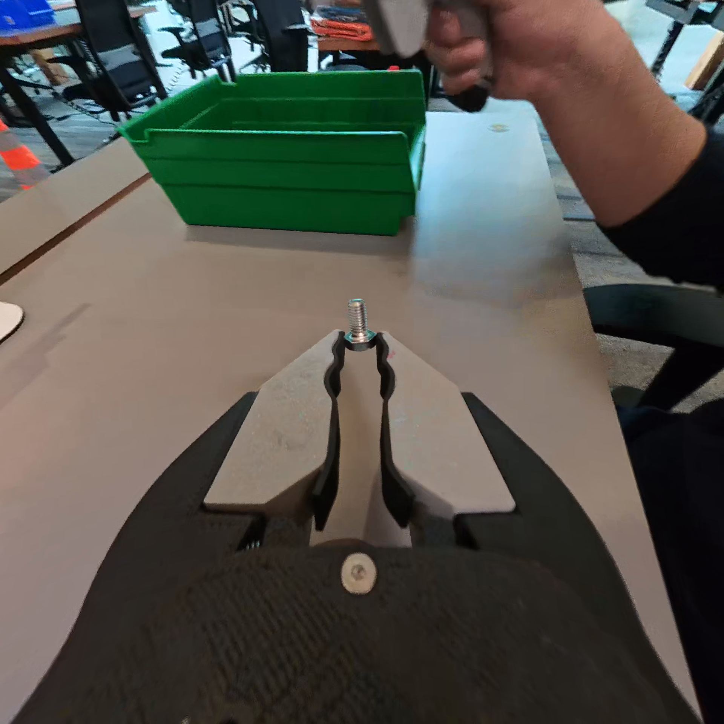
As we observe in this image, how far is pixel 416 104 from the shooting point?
0.396 m

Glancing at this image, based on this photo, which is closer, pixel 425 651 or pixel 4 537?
pixel 425 651

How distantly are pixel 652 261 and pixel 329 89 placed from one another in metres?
0.428

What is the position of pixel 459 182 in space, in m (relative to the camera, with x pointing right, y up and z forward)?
(0.133, 0.245, 0.414)

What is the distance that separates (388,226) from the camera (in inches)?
13.14

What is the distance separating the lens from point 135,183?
458 millimetres

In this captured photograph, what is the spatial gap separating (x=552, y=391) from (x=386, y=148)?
0.242 meters

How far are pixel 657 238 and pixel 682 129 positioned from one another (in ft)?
0.266

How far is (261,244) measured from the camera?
13.71 inches

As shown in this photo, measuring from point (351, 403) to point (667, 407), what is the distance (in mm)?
506

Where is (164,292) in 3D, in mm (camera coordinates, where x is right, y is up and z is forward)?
(-198, 69, 304)

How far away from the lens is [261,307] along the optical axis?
28.6 centimetres

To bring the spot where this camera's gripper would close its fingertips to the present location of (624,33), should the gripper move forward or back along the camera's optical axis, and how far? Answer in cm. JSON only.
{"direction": "forward", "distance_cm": 6.8}

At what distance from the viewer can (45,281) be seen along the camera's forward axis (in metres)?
0.324

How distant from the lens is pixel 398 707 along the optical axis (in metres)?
0.038

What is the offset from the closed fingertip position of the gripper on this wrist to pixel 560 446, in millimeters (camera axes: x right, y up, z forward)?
(128, -69, 44)

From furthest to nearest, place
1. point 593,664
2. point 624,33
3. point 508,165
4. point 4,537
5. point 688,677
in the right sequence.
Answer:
1. point 508,165
2. point 624,33
3. point 4,537
4. point 688,677
5. point 593,664

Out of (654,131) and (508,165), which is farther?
(508,165)

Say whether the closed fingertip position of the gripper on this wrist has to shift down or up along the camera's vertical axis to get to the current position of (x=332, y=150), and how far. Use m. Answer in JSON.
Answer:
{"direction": "up", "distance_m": 0.176}

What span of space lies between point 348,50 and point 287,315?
1.616 m

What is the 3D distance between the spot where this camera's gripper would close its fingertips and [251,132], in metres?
0.243

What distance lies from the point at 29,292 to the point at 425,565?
452mm

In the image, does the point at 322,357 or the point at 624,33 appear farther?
the point at 624,33

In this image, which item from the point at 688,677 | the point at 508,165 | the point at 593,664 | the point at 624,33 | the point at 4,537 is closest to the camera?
the point at 593,664

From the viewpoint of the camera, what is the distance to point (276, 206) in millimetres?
334

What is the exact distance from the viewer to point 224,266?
327 millimetres

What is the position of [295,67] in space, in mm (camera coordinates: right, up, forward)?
(-382, 1692, 1744)
